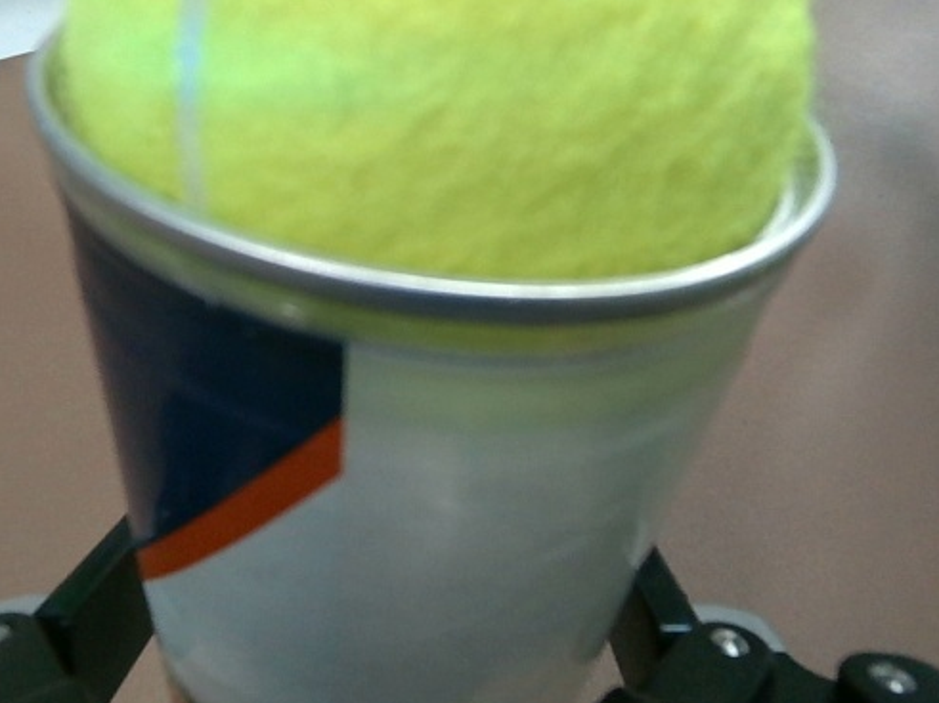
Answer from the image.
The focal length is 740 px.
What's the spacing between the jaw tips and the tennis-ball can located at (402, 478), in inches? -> Distance is 3.7 in.
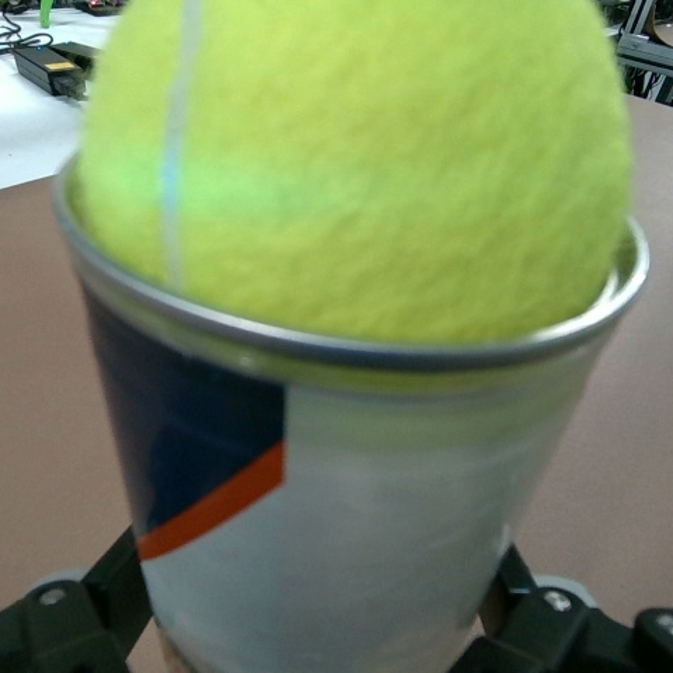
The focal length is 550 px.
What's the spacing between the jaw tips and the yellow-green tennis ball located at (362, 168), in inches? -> Distance is 5.2 in.
